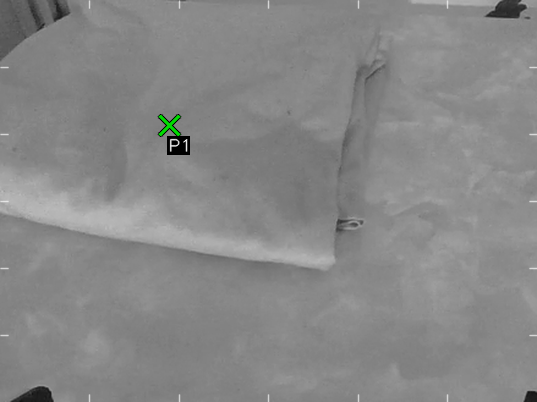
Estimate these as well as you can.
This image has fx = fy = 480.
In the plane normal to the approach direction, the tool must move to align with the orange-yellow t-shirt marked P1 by 5.9cm to the left and 0.3cm up.
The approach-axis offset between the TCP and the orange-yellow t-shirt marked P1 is 16.8cm.
